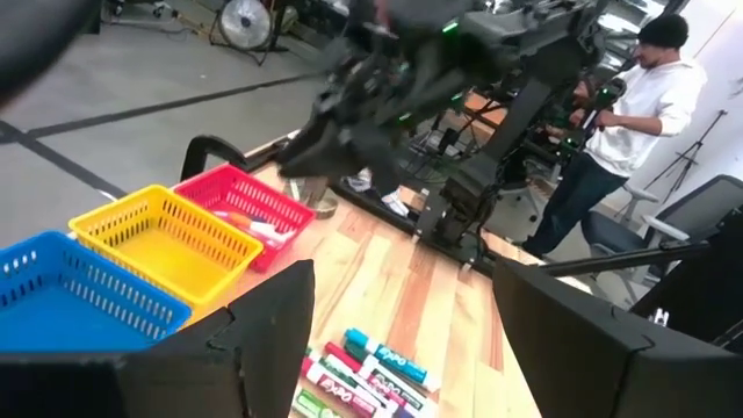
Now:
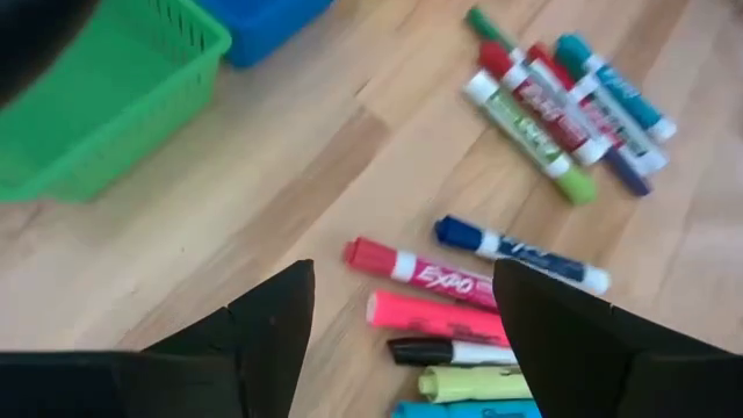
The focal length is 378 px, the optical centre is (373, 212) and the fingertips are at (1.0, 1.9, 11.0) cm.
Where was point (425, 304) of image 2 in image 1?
out of view
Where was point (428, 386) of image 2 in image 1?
out of view
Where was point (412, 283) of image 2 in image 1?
out of view
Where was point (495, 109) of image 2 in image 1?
[302, 405]
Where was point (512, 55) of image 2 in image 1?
[311, 356]
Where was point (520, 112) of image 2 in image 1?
[322, 401]
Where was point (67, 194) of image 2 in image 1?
out of view
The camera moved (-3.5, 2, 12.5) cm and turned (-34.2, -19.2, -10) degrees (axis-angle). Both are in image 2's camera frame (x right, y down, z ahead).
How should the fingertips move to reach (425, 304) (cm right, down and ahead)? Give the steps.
In image 1: out of view, so can't triangulate
Estimated depth ≈ 20.7 cm
Right of the camera = (x - centre x) * depth / focal length = (425 - 373) * 20.7 / 378 = 2.8 cm
Down from the camera = (y - centre y) * depth / focal length = (304 - 212) * 20.7 / 378 = 5.0 cm
Offset = (right, down, depth) - fingertips = (2.8, 5.0, 20.7) - (1.0, 1.9, 11.0) = (1.8, 3.1, 9.7) cm
Would closing now pinch that exact spot? no
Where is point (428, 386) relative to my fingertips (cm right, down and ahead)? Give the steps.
In image 1: out of view, so can't triangulate
Estimated depth ≈ 19.9 cm
Right of the camera = (x - centre x) * depth / focal length = (428 - 373) * 19.9 / 378 = 2.9 cm
Down from the camera = (y - centre y) * depth / focal length = (386 - 212) * 19.9 / 378 = 9.2 cm
Offset = (right, down, depth) - fingertips = (2.9, 9.2, 19.9) - (1.0, 1.9, 11.0) = (1.9, 7.3, 8.9) cm
Would closing now pinch that exact spot? no
